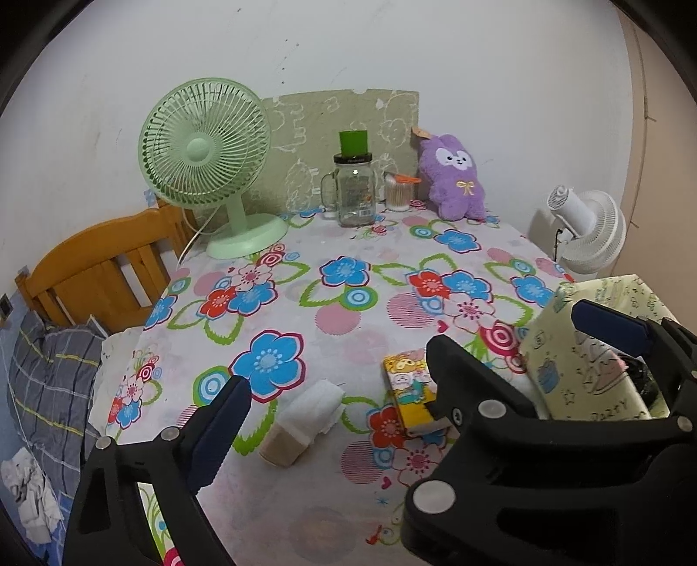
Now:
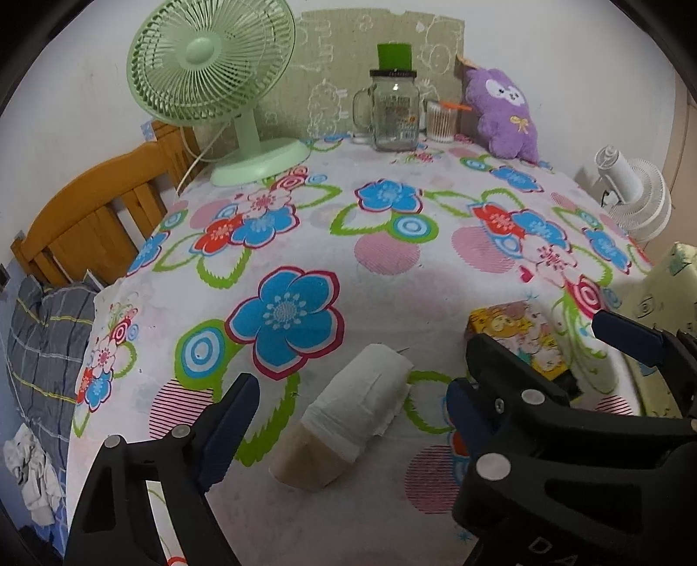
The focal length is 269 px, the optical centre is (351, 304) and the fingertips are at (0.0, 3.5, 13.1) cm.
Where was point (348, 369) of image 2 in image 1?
[304, 394]
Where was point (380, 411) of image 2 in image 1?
[324, 418]
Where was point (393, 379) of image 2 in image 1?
[331, 400]
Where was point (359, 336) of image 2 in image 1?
[315, 376]
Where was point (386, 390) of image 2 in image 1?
[327, 406]
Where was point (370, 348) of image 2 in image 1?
[319, 383]
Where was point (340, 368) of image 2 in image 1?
[300, 394]
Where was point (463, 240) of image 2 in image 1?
[396, 305]
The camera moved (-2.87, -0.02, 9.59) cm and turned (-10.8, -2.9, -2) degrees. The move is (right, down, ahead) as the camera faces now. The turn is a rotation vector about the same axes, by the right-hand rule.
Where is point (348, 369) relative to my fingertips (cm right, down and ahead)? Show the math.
Match in image 1: (304, 394)
Lens distortion: too large to triangulate
Depth by eye ~ 13.1 cm
Right of the camera = (x - centre x) * depth / focal length = (348 - 351) * 13.1 / 269 = -0.1 cm
Down from the camera = (y - centre y) * depth / focal length = (369 - 304) * 13.1 / 269 = 3.2 cm
From the fingertips = (right, down, depth) - fingertips = (-0.1, 3.2, 13.1) - (0.0, 3.5, 13.1) = (-0.1, -0.3, 0.0) cm
Between the fingers? yes
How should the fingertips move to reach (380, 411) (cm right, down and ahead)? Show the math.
Match in image 1: (324, 418)
Lens distortion: too large to triangulate
Depth by eye ~ 12.0 cm
Right of the camera ~ 1.4 cm
Down from the camera ~ 5.0 cm
From the fingertips = (right, down, depth) - fingertips = (1.4, 5.0, 12.0) - (0.0, 3.5, 13.1) = (1.4, 1.5, -1.1) cm
Between the fingers? maybe
